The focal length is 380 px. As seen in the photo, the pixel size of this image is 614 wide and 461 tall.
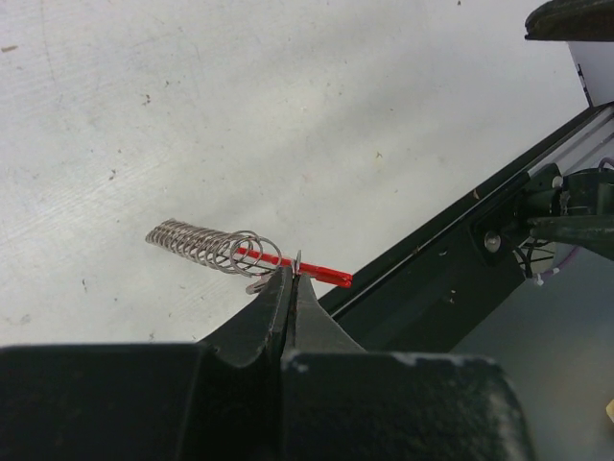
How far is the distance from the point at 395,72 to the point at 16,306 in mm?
472

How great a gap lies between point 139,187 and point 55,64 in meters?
0.127

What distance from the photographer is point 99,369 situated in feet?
0.105

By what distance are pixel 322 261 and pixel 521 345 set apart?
0.354 metres

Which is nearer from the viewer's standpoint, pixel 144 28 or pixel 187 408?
pixel 187 408

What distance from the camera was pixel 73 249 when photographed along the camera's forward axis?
0.335m

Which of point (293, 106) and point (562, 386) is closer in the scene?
point (293, 106)

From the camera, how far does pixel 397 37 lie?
0.472 meters

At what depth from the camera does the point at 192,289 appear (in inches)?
14.80

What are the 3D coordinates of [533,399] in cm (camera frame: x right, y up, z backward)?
(34.7, -24.8, -56.5)

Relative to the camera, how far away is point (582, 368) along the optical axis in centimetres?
61.0

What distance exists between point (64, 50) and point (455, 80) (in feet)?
1.494

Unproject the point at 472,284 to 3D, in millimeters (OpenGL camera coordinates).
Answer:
(230, -68, -516)

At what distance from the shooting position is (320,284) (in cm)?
43.4

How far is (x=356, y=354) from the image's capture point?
0.033 m

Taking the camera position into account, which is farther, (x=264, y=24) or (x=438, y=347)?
(x=438, y=347)

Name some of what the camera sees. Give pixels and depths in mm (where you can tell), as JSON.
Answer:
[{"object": "keyring", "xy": [216, 248]}, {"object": "white counter", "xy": [288, 96], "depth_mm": 416}]

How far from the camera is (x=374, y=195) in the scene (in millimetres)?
458
